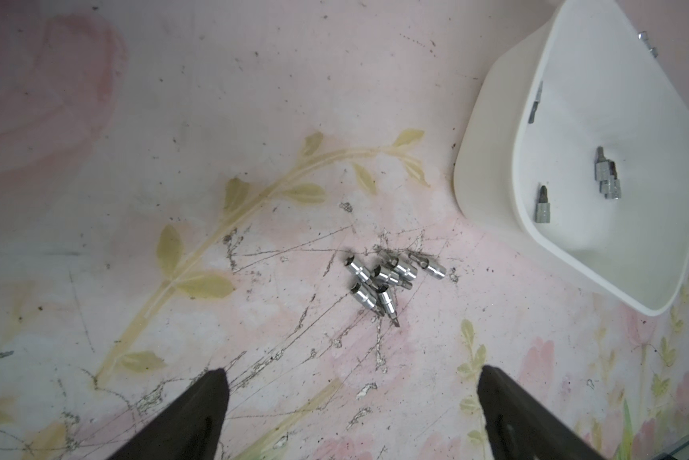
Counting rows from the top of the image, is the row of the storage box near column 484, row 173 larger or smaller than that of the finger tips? smaller
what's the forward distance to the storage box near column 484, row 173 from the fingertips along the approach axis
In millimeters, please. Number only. 114
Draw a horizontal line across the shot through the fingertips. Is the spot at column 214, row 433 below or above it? below
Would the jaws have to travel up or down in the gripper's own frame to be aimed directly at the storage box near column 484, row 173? up
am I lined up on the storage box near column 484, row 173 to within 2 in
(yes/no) no
